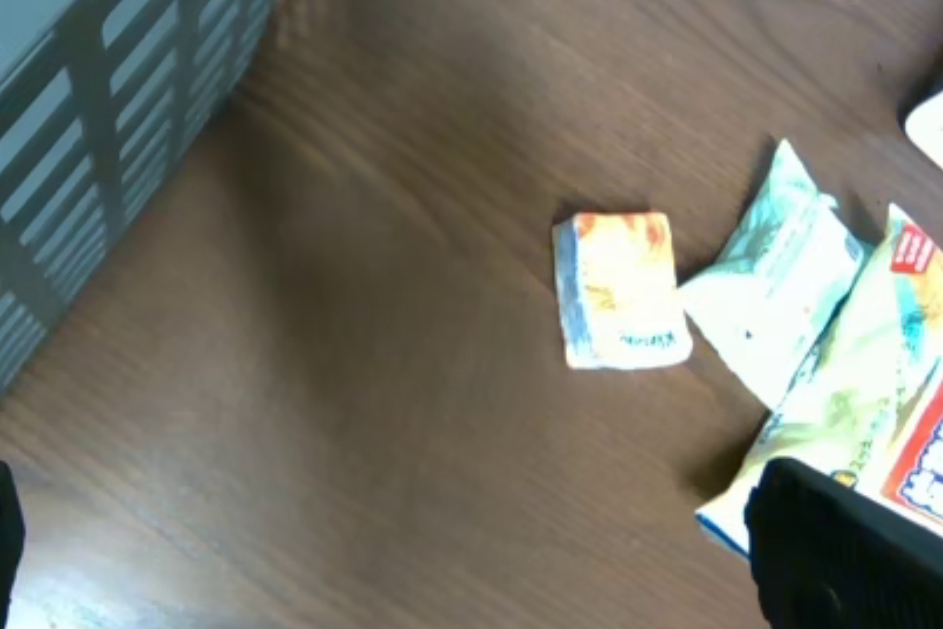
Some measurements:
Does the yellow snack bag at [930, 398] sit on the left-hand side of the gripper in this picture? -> No
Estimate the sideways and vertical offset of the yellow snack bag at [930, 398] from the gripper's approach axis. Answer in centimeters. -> Shift 26.0 centimeters to the right and 15.3 centimeters down.
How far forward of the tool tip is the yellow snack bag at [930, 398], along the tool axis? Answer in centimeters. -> Around 21.4 centimeters to go.
